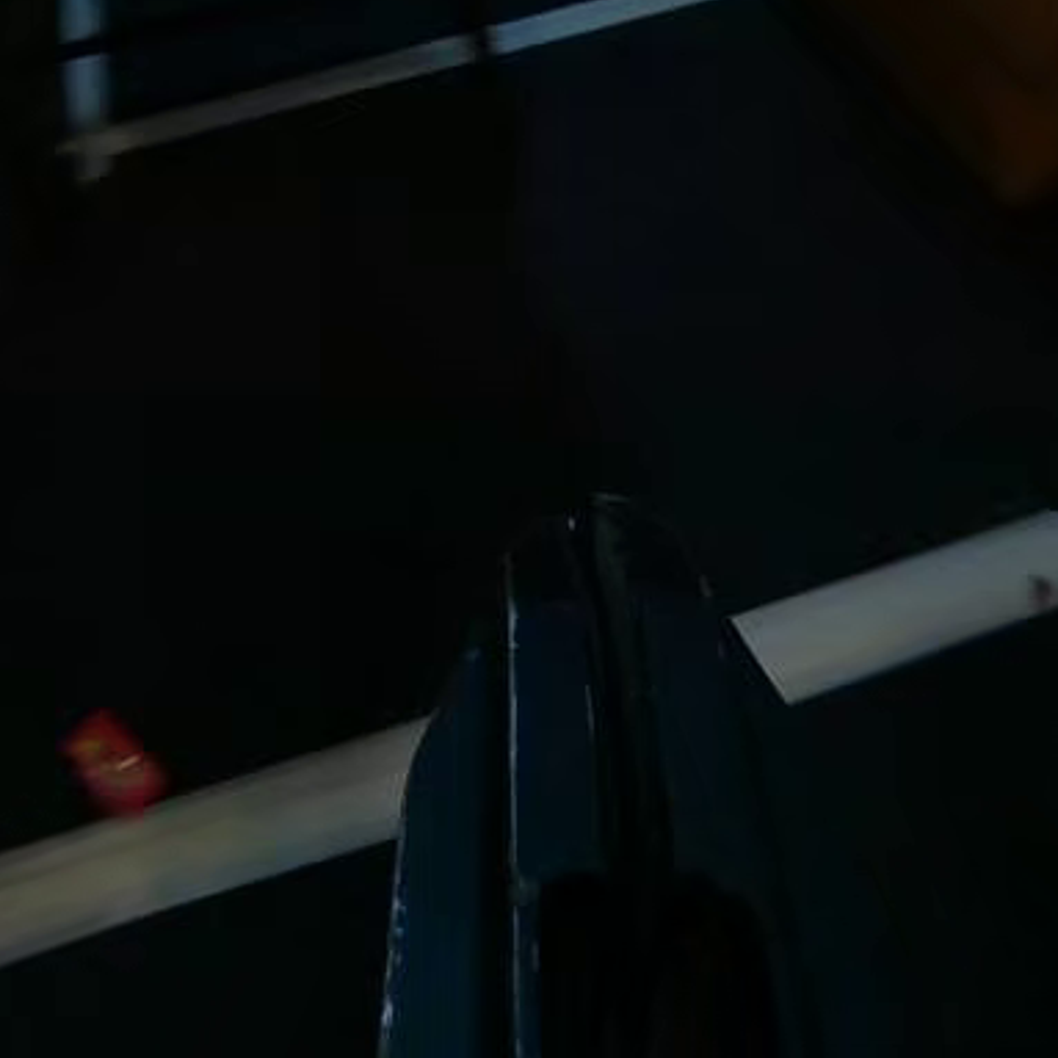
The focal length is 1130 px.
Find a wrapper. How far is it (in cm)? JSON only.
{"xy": [111, 761], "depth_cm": 74.7}
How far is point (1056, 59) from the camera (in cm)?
73.7
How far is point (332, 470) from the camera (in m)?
0.832
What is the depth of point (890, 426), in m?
0.798
